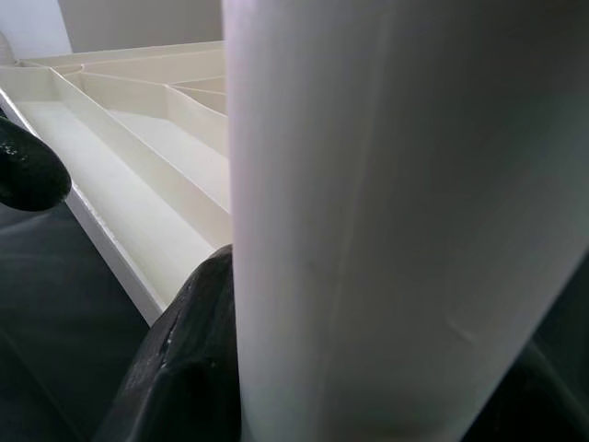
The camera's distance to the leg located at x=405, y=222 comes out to 5.1cm.
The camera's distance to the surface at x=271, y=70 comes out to 4.9cm.
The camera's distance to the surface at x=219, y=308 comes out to 6.3cm.
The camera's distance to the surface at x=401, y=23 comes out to 4.2cm.
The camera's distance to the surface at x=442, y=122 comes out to 4.5cm.
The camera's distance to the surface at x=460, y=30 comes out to 4.1cm.
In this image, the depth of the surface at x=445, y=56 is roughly 4.2cm.
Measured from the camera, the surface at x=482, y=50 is 4.2cm away.
